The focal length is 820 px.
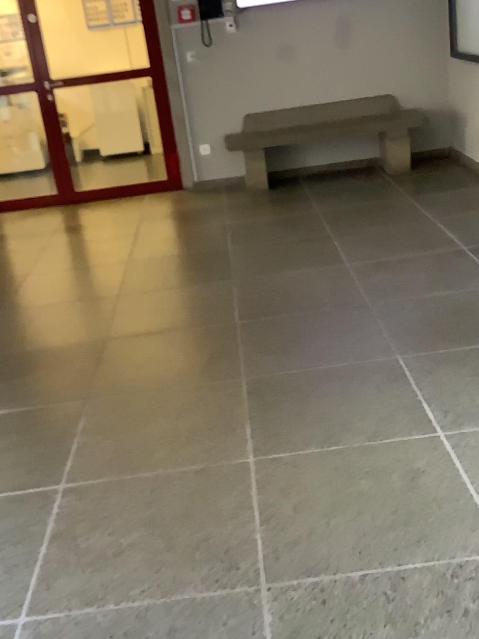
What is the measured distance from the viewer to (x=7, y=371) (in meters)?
3.97

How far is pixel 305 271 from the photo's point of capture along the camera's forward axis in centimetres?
480

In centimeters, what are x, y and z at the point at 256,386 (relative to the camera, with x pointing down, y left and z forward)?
(28, -7, 350)

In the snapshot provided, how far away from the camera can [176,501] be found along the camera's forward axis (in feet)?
9.18

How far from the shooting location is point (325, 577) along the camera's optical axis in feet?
7.67

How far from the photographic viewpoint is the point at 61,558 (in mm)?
2578

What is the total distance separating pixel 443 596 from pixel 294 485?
70cm

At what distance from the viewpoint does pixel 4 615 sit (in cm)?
237

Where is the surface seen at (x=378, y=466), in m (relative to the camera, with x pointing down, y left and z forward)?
(0.50, -0.47, 2.82)

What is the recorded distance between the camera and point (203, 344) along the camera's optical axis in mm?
3997

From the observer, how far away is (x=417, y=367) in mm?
3477

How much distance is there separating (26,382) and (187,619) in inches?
73.1

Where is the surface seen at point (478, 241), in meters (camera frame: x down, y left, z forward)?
(-0.47, -1.43, 4.88)

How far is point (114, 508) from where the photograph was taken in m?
2.80
